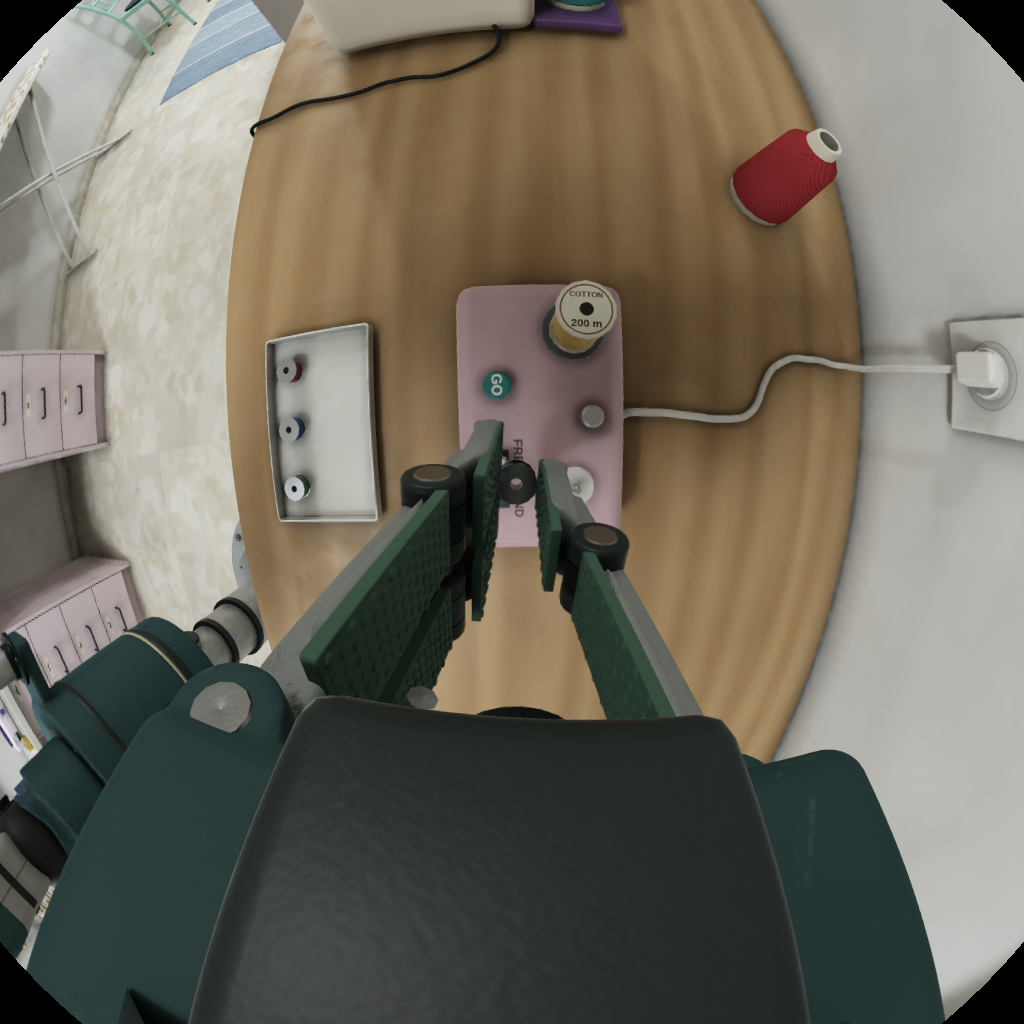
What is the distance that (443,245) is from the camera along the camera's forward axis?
0.883 feet

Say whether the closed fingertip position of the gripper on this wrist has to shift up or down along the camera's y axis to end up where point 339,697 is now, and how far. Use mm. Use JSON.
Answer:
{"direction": "down", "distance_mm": 17}

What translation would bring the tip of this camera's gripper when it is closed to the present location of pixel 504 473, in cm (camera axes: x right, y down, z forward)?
(-0.6, -1.4, 1.5)

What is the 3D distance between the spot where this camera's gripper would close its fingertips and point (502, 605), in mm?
188

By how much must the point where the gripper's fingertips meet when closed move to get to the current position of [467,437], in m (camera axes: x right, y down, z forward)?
(-0.031, -0.044, 0.079)

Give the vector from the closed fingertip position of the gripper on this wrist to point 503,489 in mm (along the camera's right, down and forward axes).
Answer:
(-7, -6, 18)

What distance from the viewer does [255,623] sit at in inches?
32.25

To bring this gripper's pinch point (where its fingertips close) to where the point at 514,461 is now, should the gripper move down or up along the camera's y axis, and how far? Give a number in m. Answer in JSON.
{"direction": "up", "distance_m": 0.021}

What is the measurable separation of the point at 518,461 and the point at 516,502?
21mm

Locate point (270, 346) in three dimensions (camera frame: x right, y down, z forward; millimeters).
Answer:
(-209, -143, 285)

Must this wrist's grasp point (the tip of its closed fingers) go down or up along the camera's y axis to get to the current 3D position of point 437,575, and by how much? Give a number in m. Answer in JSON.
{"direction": "down", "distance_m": 0.022}

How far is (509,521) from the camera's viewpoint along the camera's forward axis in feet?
0.88

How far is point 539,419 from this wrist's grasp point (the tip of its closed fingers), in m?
0.09

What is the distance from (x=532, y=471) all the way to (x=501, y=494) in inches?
0.73

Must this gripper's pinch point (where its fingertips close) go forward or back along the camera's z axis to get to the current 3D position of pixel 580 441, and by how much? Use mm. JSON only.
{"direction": "forward", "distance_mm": 76}

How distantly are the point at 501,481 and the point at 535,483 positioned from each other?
0.054 ft

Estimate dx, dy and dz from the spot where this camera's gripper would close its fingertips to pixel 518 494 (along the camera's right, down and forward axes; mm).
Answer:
(1, -4, 19)

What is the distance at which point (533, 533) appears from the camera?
0.27 metres

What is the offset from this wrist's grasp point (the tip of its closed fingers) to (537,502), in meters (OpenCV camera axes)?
(0.009, 0.000, 0.012)

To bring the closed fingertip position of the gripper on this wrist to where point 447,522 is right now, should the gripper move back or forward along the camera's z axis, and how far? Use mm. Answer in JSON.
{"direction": "back", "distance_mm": 62}
